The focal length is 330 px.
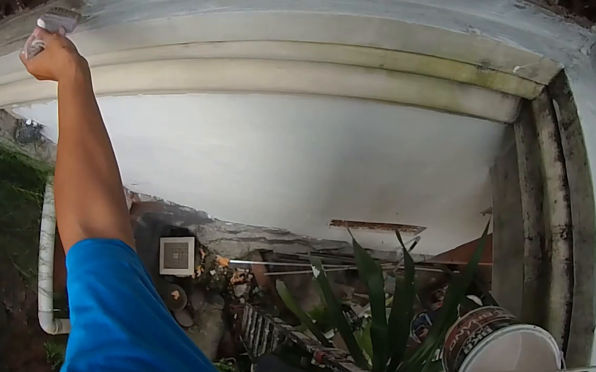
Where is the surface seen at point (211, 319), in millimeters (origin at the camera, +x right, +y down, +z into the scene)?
(-772, 1221, 2700)

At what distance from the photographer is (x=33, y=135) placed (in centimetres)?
95.8

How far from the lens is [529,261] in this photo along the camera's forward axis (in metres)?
0.533

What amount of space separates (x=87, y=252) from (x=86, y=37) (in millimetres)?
518

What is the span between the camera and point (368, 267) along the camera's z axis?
0.640m

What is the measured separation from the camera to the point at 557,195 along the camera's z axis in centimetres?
43.2

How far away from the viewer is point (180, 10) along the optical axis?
0.462m

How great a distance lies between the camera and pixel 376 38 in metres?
0.477

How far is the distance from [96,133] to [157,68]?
38.3 cm

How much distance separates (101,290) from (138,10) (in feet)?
1.594

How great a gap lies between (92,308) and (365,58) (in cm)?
54.2

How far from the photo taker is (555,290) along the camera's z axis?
15.71 inches

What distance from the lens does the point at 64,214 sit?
0.276m

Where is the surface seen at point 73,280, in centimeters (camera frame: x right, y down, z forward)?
(-19.7, 8.4, 22.8)

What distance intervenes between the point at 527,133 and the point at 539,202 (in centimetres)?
15.8

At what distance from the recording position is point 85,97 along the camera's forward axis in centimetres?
34.1

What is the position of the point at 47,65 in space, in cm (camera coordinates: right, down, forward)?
(-33.4, -16.7, 32.0)

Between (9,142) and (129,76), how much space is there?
30.87 inches
